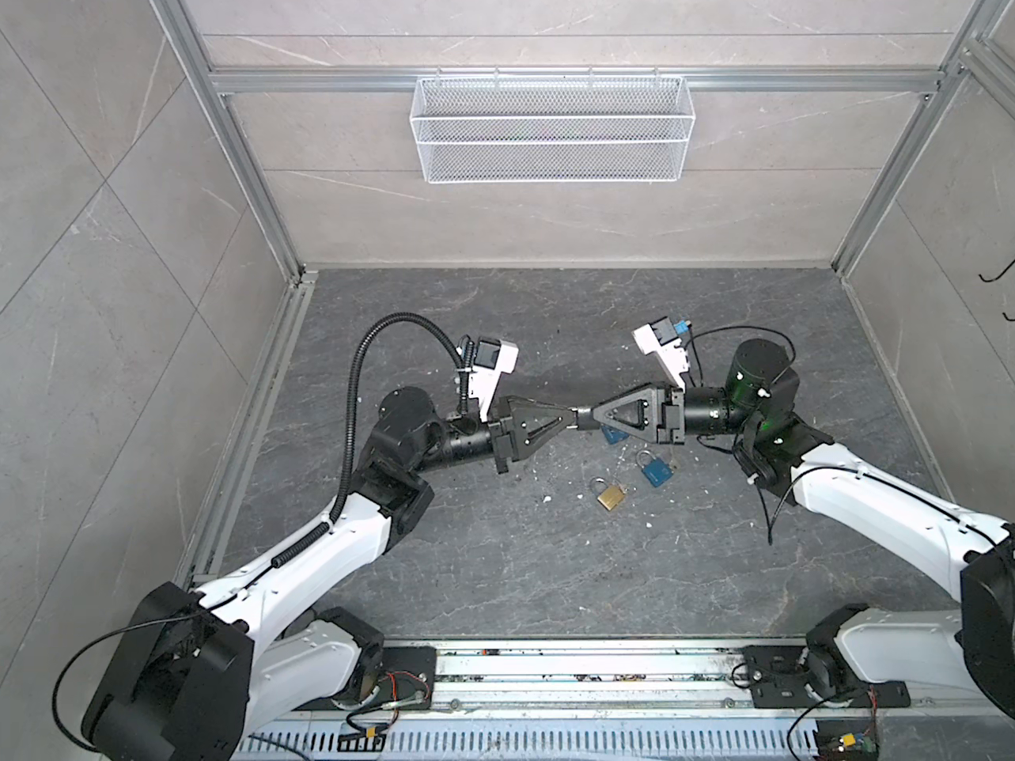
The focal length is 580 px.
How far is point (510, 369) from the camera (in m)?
0.655
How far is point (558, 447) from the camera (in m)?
0.964
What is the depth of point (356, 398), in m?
0.596
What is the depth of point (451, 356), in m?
0.648
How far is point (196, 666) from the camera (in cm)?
40.5
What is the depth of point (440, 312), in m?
1.162
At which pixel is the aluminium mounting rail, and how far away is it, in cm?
(482, 679), 76.4 cm
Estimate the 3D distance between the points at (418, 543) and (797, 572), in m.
0.561
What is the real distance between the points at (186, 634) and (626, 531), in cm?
59.5
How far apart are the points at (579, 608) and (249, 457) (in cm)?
59.9
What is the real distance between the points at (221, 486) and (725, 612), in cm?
82.9
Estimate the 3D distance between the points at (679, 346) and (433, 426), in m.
0.303
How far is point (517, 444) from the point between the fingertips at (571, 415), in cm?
7.5
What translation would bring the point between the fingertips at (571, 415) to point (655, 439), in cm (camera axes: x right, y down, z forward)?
9.5, 2.2, -3.3
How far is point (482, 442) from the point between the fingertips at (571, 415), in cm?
11.3
